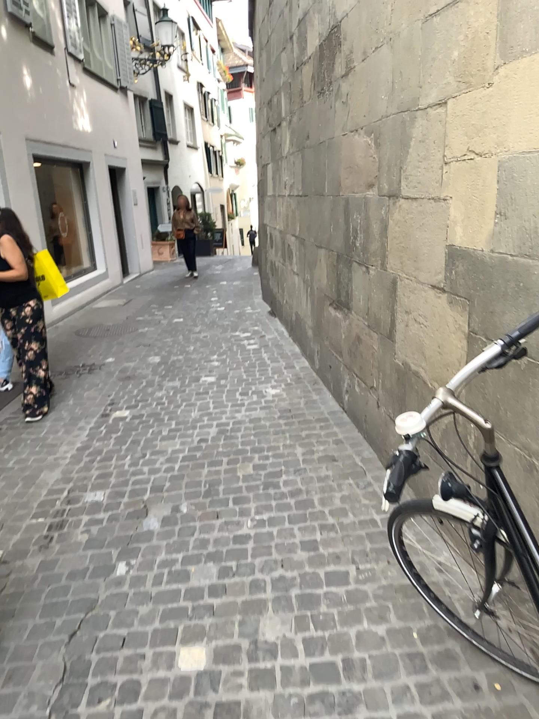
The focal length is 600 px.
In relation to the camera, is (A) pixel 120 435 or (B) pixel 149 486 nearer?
(B) pixel 149 486

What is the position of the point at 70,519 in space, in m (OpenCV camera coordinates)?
(-0.97, 0.83, 2.96)

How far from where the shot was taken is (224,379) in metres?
4.86

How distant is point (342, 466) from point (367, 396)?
1.38 feet

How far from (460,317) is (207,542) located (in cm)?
143

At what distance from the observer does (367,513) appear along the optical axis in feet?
8.94

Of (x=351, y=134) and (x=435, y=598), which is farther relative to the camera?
(x=351, y=134)

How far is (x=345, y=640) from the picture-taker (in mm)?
2010

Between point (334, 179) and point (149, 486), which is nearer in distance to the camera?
point (149, 486)

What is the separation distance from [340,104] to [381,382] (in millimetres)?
1664

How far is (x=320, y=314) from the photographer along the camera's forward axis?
4.46 meters

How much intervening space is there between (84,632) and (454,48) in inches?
96.6

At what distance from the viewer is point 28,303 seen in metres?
4.28

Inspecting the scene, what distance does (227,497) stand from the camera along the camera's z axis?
118 inches

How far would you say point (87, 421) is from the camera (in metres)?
4.23

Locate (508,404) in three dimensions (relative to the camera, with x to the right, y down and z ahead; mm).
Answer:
(739, 163, 1857)

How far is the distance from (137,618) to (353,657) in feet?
2.65

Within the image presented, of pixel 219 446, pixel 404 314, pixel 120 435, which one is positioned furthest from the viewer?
pixel 120 435

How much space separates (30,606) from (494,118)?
95.6 inches

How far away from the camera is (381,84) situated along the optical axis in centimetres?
281

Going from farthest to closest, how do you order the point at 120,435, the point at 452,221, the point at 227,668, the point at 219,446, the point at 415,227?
the point at 120,435 > the point at 219,446 > the point at 415,227 > the point at 452,221 > the point at 227,668

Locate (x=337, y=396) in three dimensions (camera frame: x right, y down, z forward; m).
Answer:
(0.47, 0.30, 4.14)

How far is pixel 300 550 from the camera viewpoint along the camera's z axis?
8.25 ft
